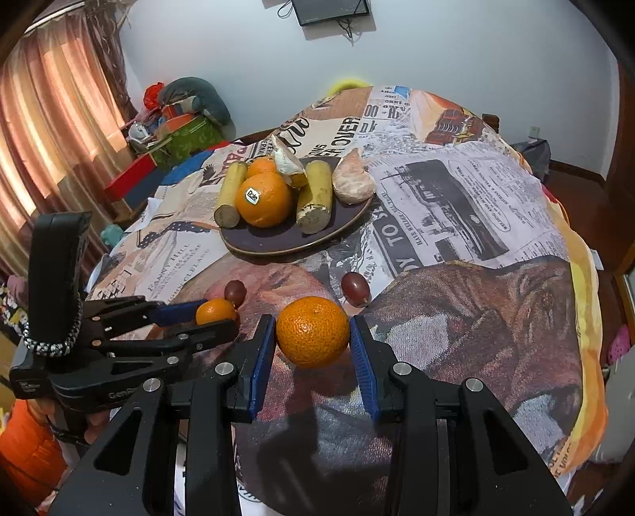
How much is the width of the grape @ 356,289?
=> roughly 0.8 inches
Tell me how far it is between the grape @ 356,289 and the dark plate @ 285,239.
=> roughly 4.4 inches
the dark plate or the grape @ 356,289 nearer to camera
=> the grape
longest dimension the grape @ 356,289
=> roughly 1.1 inches
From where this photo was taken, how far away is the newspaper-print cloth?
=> roughly 7.1 inches
